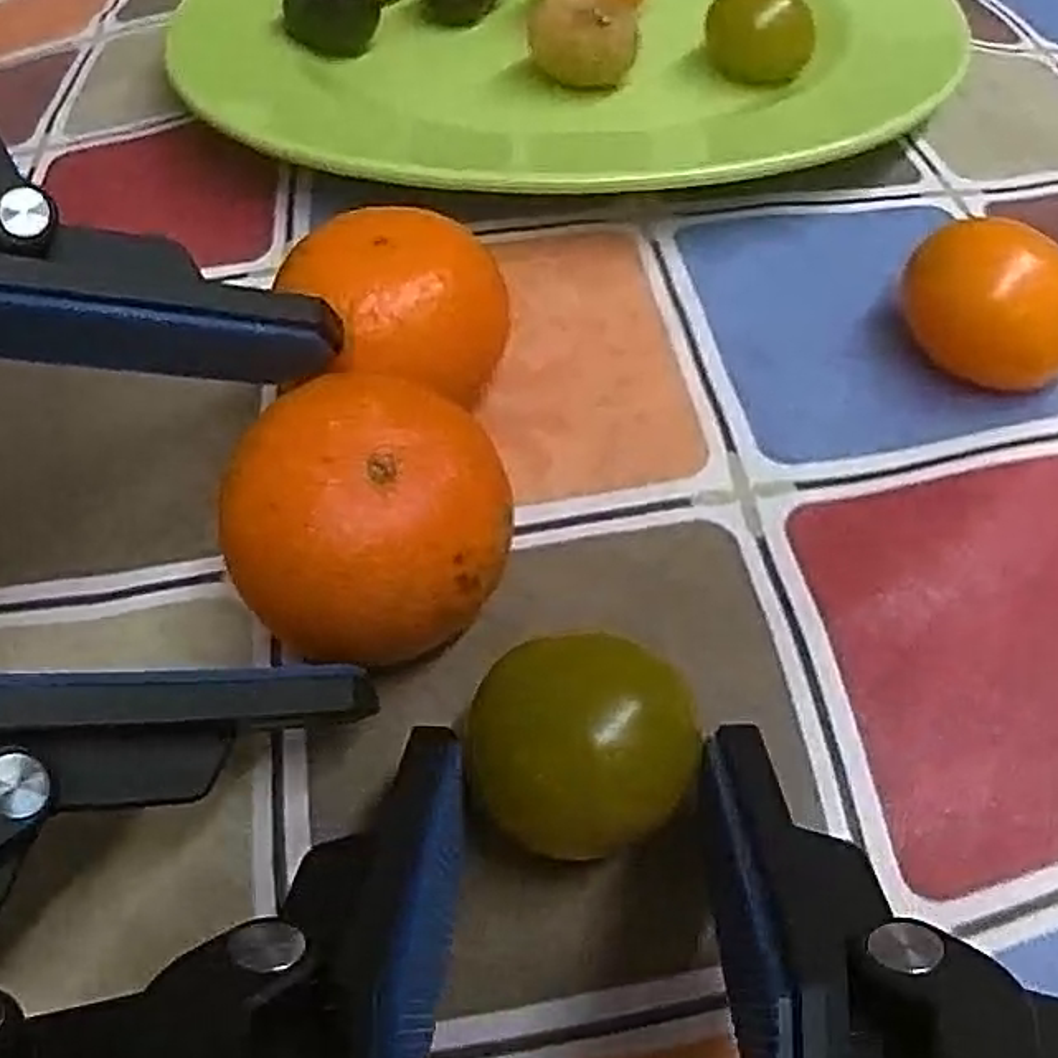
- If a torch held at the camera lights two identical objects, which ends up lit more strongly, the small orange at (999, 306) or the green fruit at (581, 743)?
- the green fruit
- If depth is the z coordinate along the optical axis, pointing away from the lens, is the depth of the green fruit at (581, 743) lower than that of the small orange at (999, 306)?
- yes
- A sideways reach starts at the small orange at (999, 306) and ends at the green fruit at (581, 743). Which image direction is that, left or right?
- left
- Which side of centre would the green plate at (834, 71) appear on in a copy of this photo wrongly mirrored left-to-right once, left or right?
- left
